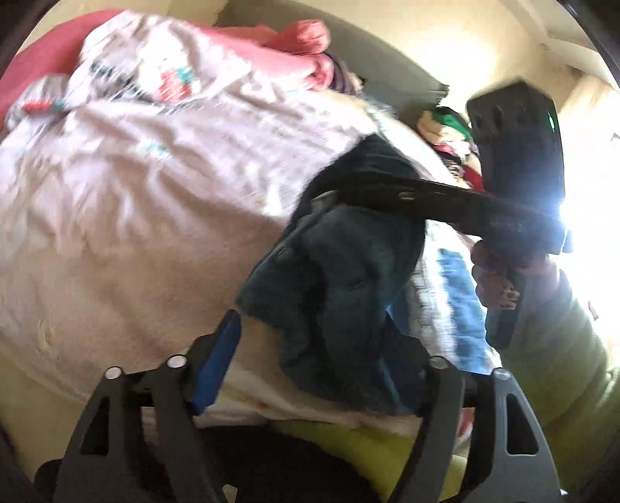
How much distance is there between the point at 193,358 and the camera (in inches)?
2.84

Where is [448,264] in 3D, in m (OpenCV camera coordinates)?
(0.196, 0.014, 0.290)

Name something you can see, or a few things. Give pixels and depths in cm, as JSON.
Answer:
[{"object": "bed", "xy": [136, 216], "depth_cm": 14.7}]

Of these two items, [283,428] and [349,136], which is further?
[349,136]

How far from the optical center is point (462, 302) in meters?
0.257

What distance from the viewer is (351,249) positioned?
10.7 centimetres

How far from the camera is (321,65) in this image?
86.1cm

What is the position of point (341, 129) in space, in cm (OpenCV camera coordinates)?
(7.6, -27.9, 47.0)

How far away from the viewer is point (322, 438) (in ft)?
0.393

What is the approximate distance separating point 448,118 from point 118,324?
7.000 ft

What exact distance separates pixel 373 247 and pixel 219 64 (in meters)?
0.468

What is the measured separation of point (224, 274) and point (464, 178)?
2.044 metres

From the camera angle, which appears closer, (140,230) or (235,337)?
(235,337)

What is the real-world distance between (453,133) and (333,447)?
205.4 cm

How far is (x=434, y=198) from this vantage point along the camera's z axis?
98 millimetres

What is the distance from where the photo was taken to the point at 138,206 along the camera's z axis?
15.1 centimetres

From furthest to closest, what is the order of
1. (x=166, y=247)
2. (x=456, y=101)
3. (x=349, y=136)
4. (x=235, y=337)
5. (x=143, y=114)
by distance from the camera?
(x=456, y=101) > (x=349, y=136) > (x=143, y=114) > (x=166, y=247) > (x=235, y=337)

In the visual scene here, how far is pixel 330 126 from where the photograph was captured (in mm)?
451
